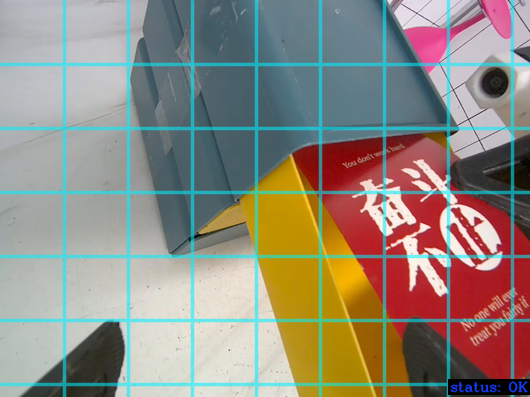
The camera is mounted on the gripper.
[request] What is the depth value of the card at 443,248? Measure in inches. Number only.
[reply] 5.9
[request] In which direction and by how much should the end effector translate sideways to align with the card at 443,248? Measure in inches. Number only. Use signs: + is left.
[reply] -3.8
